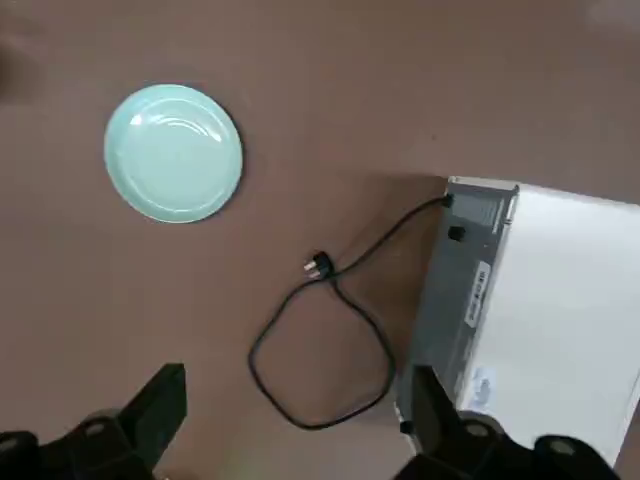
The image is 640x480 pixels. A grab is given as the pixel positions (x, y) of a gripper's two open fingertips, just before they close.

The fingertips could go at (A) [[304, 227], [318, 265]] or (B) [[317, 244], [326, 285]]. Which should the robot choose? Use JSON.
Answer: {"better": "B", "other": "finger_hits_object"}

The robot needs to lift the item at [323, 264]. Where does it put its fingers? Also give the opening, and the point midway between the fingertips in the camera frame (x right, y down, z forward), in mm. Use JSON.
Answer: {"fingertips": [[314, 242], [325, 289]], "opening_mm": 74, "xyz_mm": [-2, 30, 579]}

